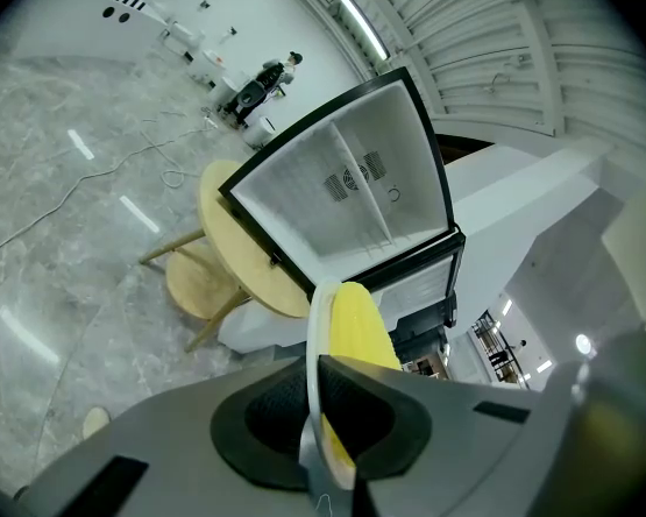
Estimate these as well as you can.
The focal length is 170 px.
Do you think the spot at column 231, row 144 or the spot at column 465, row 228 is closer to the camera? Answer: the spot at column 465, row 228
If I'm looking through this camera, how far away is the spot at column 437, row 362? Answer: 406.4 cm
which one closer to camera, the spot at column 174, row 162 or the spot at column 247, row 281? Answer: the spot at column 247, row 281
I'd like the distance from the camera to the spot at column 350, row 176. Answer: 54.8 cm
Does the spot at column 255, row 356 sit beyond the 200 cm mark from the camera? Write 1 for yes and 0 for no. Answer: 0
